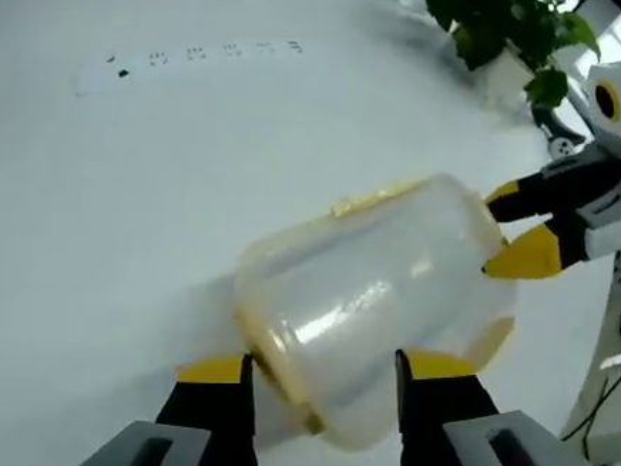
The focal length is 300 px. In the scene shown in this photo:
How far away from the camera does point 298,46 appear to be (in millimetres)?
327

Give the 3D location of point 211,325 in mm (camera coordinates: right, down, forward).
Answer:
(-61, 58, 175)

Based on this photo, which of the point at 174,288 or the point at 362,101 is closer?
the point at 174,288

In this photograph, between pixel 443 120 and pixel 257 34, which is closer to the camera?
pixel 257 34

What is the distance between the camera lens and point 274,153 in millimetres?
244

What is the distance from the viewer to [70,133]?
183mm

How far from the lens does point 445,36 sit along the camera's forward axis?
573mm

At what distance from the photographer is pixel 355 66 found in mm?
348

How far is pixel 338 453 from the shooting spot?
16.2 centimetres

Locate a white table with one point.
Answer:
(49, 225)

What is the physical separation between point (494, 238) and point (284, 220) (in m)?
0.154

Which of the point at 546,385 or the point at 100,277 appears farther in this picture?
the point at 546,385

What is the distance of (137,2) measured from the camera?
276 mm

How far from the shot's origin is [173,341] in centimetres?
16.2

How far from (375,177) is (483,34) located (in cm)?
37.3

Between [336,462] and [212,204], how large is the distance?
0.199 metres

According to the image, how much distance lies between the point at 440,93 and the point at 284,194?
33.7 cm

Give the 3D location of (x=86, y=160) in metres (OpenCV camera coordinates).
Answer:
(-0.175, -0.052, 0.182)
